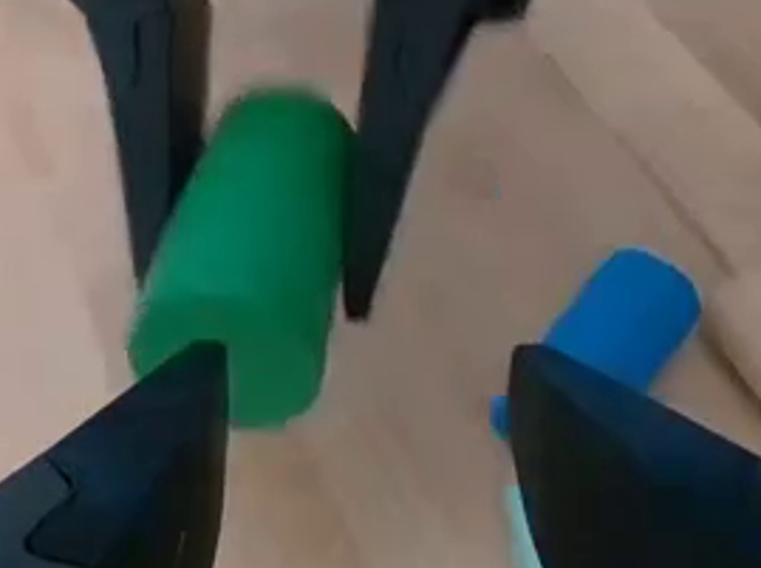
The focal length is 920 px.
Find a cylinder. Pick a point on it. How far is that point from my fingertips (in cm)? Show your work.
Where the fingertips would meet: at (378, 395), depth ≈ 11.0 cm
Cylinder: at (241, 269), depth ≈ 13.0 cm
Ahead = object depth - fingertip depth = 13.0 - 11.0 = 2.0 cm
Right of the fingertips ≈ -1.7 cm
Down from the fingertips ≈ -1.4 cm
Straight-line distance = √(ahead² + right² + down²) = √(2.0² + (-1.7)² + (-1.4)²) = 3.0 cm
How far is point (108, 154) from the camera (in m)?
0.333
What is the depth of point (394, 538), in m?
0.245
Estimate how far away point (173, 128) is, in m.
0.157
